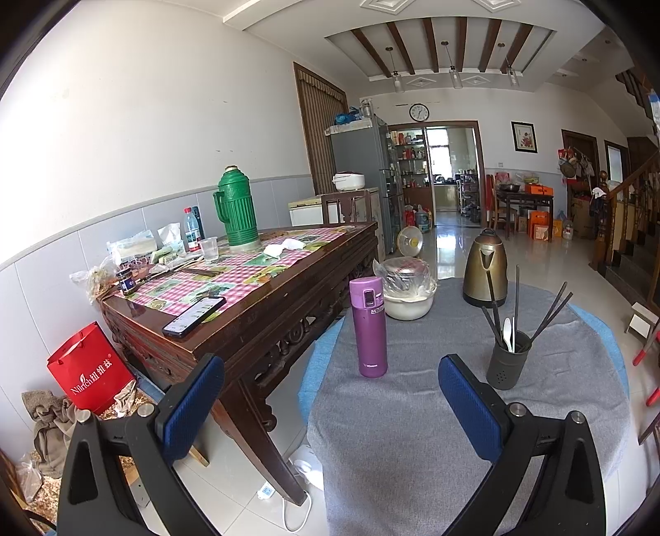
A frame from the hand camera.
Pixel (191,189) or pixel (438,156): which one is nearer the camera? pixel (191,189)
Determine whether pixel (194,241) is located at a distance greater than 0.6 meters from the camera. yes
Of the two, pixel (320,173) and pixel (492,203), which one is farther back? pixel (492,203)
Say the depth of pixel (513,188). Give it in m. 3.07
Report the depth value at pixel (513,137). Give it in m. 3.06
